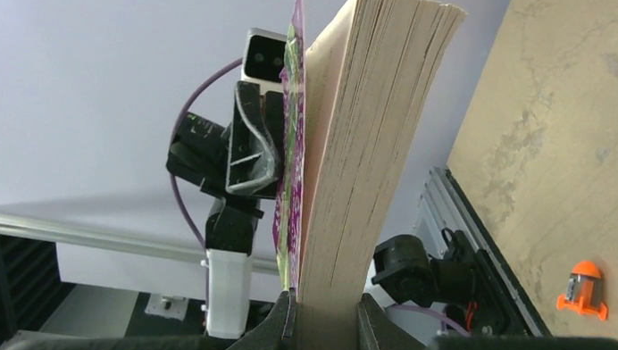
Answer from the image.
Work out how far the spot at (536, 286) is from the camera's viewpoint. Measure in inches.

Approximately 16.6 inches.

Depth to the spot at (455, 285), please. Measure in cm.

Approximately 53.0 centimeters.

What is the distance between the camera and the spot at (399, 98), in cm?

Approximately 9.9 centimeters.

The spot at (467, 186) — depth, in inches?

Approximately 25.3 inches.

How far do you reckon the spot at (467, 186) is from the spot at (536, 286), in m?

Approximately 0.246 meters.

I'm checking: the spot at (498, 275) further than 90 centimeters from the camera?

No.

